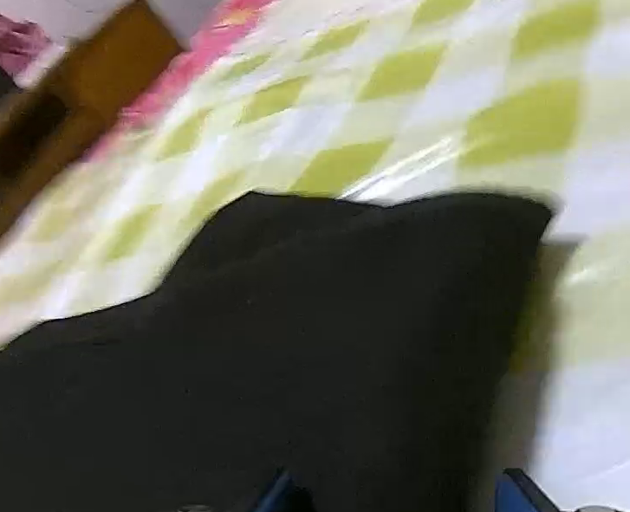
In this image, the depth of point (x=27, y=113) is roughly 54.6 in.
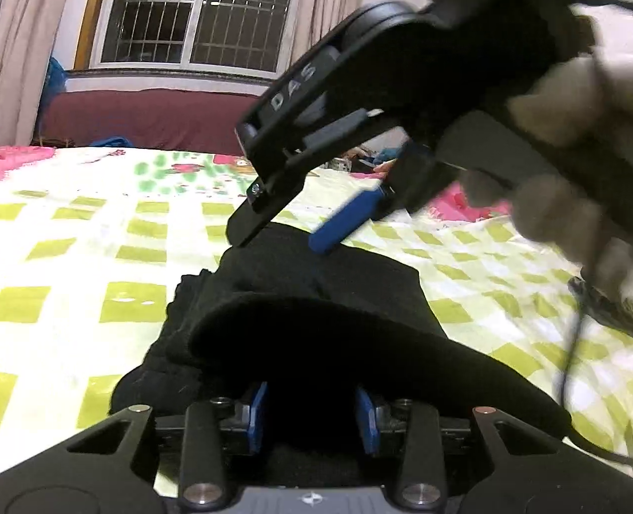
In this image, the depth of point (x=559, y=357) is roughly 13.3 in.
